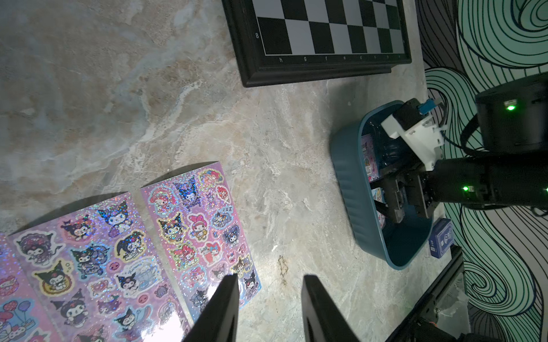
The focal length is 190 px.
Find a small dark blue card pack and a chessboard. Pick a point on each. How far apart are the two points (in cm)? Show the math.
Small dark blue card pack: at (442, 239), depth: about 48.3 cm
Chessboard: at (320, 35), depth: about 26.7 cm
Offset in the image plane: about 49.5 cm
Depth offset = 48.3 - 26.7 = 21.6 cm
Distance = sqrt(offset in the image plane^2 + depth offset^2) = sqrt(49.5^2 + 21.6^2) = 54.0 cm
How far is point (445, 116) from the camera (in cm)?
53.1
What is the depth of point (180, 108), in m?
0.22
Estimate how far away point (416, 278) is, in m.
0.46
